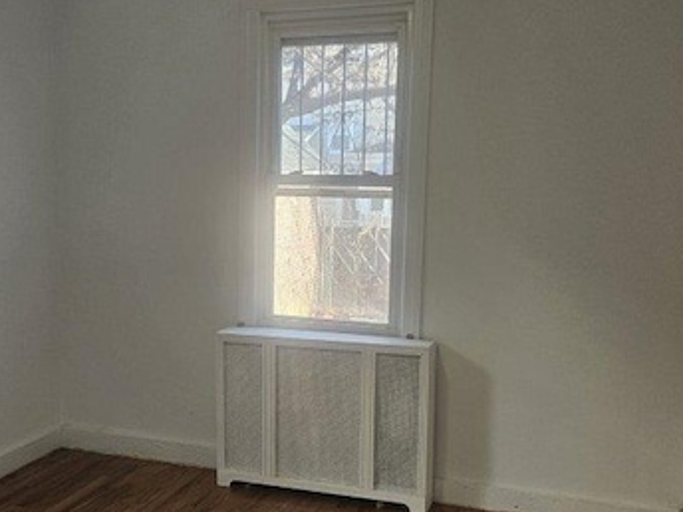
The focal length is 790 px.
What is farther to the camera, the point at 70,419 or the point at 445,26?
the point at 70,419

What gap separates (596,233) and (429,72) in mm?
967

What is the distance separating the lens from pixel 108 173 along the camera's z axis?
394 centimetres

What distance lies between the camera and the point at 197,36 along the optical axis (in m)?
3.76

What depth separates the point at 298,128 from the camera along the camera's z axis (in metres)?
3.73

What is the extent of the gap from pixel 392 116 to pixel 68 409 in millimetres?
2295

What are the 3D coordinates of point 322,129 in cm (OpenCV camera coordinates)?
(-9, -58, 369)

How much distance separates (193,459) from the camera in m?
3.95

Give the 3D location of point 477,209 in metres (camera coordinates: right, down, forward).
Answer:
(0.58, -0.20, 3.47)

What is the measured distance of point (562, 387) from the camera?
11.3ft

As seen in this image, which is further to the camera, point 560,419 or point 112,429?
point 112,429

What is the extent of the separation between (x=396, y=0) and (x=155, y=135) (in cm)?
130

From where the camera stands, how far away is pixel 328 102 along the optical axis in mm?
3676

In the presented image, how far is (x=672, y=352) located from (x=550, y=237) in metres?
0.66

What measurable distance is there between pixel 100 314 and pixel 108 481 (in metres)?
0.85

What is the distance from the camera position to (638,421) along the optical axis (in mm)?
3379

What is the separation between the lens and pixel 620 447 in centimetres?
341

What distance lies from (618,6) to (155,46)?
6.76ft

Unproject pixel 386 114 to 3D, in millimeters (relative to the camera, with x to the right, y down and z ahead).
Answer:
(193, -632, 3591)

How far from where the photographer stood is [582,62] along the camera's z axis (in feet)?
10.9
